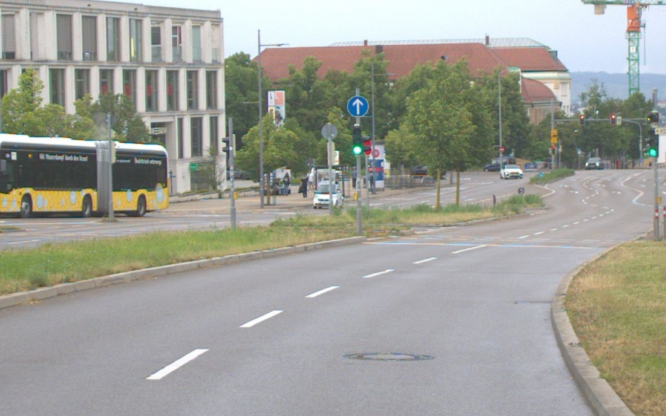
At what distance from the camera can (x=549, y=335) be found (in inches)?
864

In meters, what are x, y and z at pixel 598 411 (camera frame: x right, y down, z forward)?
(1.86, 1.41, 14.52)

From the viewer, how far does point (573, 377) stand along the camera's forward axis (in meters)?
17.3

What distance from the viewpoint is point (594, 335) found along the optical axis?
67.4 ft

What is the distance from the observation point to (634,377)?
16.1 meters

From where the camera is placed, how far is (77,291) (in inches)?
1090

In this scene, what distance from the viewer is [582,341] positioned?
19695 millimetres

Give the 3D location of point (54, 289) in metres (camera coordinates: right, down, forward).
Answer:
(-3.64, 1.07, 27.02)

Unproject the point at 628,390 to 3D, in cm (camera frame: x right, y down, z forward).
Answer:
(213, 131, 1499)

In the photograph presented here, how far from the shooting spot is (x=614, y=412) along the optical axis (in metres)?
13.9

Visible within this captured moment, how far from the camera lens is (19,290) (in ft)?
85.7

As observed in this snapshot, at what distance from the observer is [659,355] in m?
17.3
